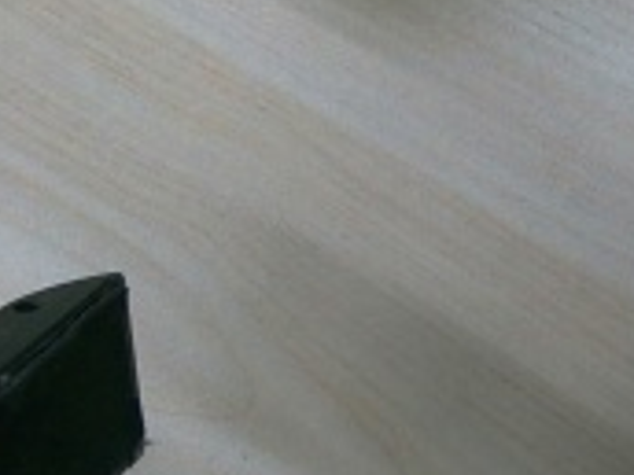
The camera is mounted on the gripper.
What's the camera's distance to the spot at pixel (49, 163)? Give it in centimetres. Its depth is about 14.6 cm.
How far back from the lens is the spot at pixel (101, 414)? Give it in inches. It's roughly 3.5 in from the lens.
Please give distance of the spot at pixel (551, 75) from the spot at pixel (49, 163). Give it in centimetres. Somewhere around 8.6 cm.
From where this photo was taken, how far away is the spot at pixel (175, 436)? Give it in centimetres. Somewhere near 13.5 cm.
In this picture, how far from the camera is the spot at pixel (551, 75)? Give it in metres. It's about 0.128 m away.
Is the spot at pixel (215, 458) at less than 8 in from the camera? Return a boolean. True
